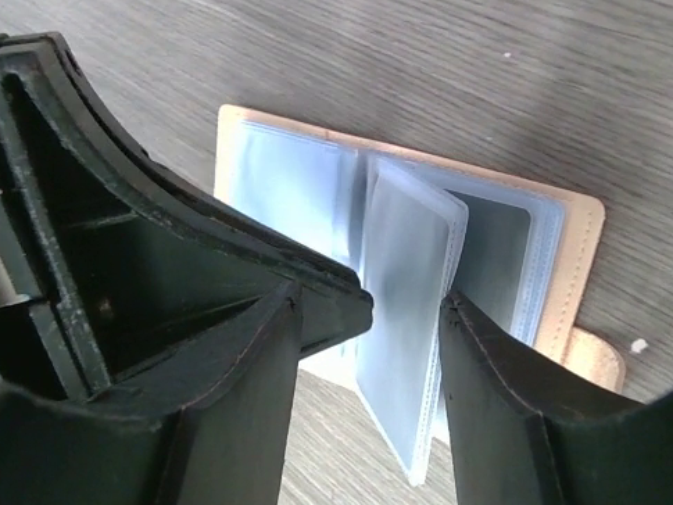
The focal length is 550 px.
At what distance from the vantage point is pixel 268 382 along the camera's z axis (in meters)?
0.106

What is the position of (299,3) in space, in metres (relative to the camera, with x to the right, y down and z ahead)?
(-0.014, -0.094, 0.202)

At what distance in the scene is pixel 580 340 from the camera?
0.164 metres

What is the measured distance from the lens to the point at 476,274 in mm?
179

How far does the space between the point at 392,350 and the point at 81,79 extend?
122mm

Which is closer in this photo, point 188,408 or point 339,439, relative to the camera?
point 188,408

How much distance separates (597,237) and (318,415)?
14.9 centimetres

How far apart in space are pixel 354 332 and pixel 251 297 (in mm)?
39

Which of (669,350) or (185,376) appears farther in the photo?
(669,350)

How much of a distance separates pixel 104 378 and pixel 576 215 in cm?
13.4

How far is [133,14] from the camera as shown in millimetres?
263

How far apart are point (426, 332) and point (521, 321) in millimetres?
35

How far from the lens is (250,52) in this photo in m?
0.222

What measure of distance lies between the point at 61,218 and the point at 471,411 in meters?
0.093

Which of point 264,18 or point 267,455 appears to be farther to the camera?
point 264,18

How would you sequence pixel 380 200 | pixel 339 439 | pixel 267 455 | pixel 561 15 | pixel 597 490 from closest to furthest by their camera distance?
pixel 597 490 → pixel 267 455 → pixel 561 15 → pixel 380 200 → pixel 339 439

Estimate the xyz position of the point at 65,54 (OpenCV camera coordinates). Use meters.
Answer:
(-0.071, -0.052, 0.146)

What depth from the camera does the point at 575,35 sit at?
145 millimetres

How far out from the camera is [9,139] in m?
0.107

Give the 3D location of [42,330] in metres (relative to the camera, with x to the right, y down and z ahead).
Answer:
(-0.063, 0.017, 0.123)

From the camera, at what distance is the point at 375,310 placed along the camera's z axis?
19.2cm

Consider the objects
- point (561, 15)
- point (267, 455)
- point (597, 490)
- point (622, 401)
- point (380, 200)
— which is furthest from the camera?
point (380, 200)

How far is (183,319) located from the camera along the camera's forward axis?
151mm
